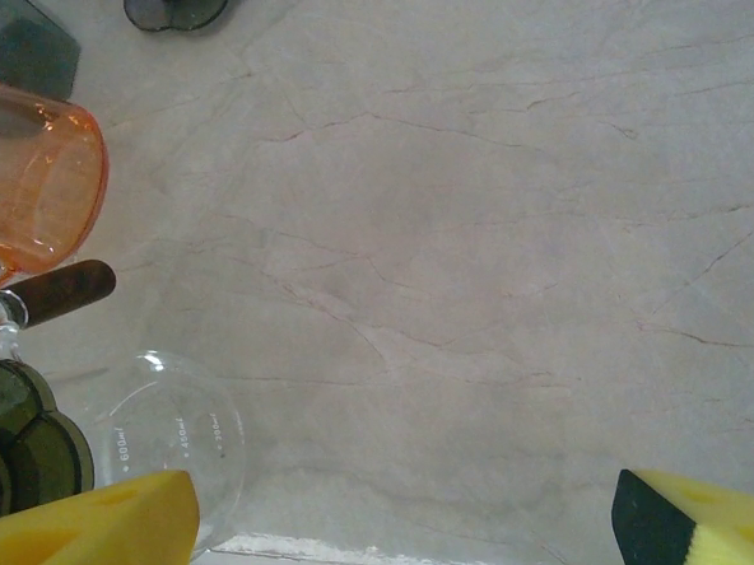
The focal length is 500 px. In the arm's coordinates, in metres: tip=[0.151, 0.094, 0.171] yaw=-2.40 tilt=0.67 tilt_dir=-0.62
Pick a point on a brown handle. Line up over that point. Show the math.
Brown handle: pixel (54, 293)
Where the gripper would land: (458, 438)
Offset right in the image ≈ -0.180 m
Offset up in the image ≈ 0.069 m
Image right, in the arm's axes = (cos(yaw), sin(yaw)) = (cos(-2.40), sin(-2.40)) = (-0.737, -0.675)
Image up, in the arm's axes = (-sin(yaw), cos(yaw)) = (0.675, -0.737)
Move = offset right * image right + offset up * image up = -0.180 * (-0.737, -0.675) + 0.069 * (0.675, -0.737) = (0.179, 0.071) m
Goal = tip + move = (0.151, 0.094) + (0.179, 0.071) = (0.330, 0.165) m
Distance to move = sqrt(0.179^2 + 0.071^2) = 0.193 m
Lined up already (within 0.02 m)? 0.193 >= 0.02, so no
